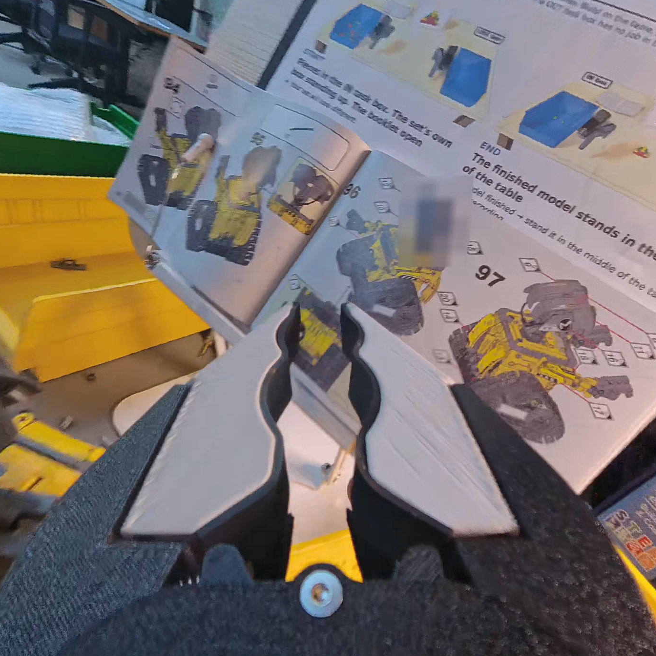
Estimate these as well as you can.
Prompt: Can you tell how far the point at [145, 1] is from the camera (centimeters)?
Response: 342.0

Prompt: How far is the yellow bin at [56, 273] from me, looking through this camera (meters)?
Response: 0.458

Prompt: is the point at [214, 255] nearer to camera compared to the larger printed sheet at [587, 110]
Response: no

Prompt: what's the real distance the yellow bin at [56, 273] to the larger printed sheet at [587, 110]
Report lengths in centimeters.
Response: 52.3

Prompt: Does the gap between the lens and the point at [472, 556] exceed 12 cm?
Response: no

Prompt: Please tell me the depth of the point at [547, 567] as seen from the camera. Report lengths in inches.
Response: 2.2

